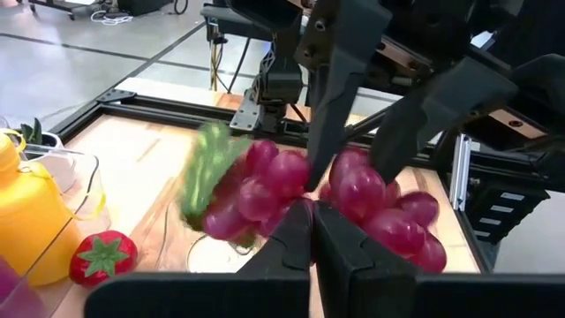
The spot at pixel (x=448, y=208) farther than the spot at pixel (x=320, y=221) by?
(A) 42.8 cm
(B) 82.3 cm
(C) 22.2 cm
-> (A)
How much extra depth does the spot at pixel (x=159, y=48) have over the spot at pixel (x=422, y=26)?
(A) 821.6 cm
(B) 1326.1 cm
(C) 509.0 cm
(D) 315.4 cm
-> (D)
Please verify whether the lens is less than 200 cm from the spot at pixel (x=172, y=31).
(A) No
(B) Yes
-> (A)
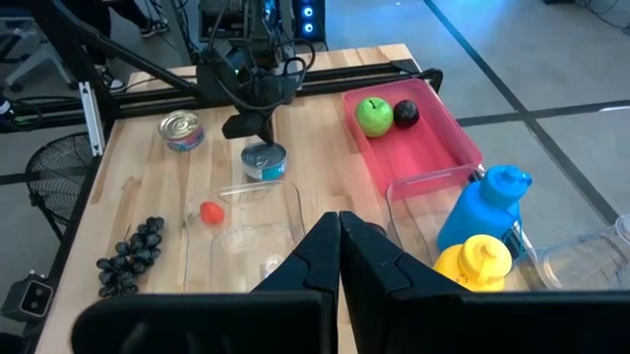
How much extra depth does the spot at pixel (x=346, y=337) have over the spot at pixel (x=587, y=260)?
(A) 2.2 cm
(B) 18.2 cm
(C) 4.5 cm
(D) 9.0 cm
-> (B)
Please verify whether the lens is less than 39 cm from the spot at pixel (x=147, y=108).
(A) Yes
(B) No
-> (B)
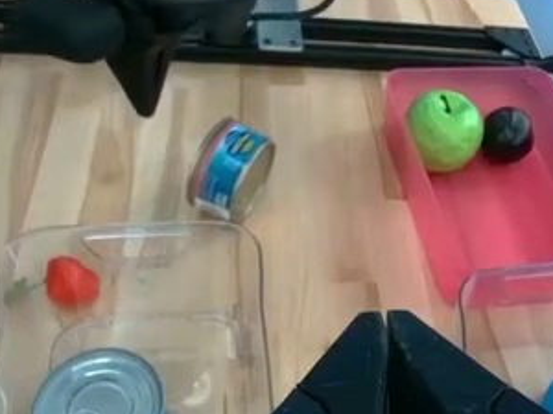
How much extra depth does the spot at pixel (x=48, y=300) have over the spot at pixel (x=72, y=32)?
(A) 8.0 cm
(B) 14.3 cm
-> (B)
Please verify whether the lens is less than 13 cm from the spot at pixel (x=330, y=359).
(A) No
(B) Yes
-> (B)
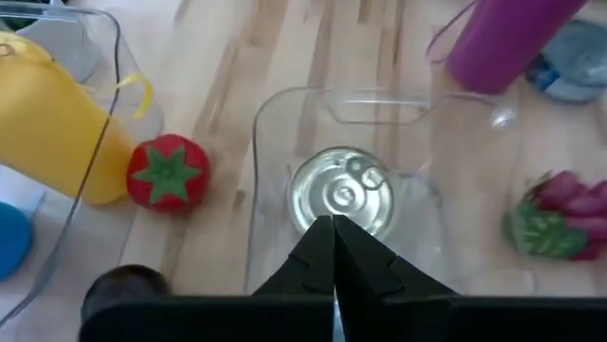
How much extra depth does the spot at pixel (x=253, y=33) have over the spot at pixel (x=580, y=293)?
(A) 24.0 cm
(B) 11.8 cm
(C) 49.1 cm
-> (B)
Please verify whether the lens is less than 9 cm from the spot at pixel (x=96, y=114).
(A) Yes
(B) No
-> (B)
